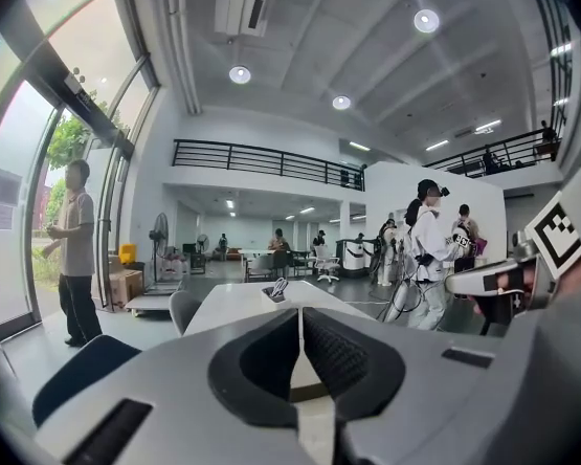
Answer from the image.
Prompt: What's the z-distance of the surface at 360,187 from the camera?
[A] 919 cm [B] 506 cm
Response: B

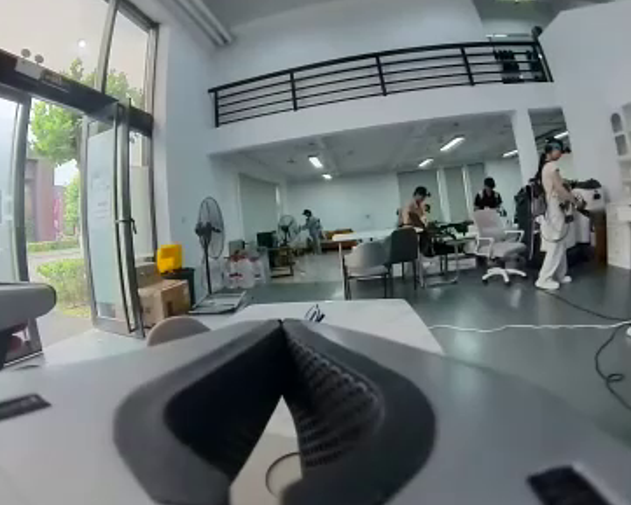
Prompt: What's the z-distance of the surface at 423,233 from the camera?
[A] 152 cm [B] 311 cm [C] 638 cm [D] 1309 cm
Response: B

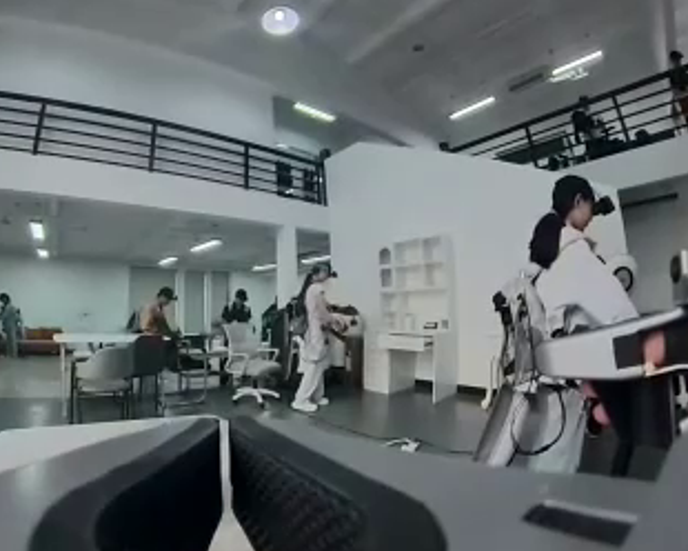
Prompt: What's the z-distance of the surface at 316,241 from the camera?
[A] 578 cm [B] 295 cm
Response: A

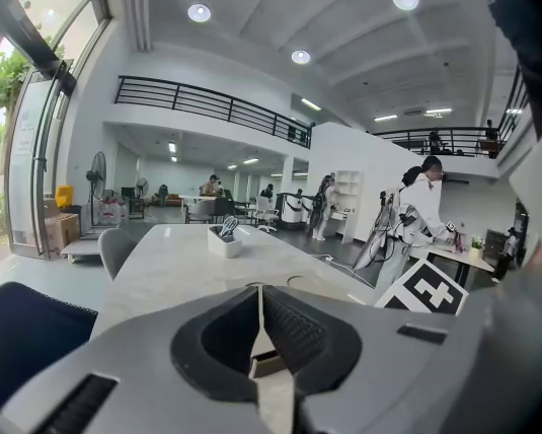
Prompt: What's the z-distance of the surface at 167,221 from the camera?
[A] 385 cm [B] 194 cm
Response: A

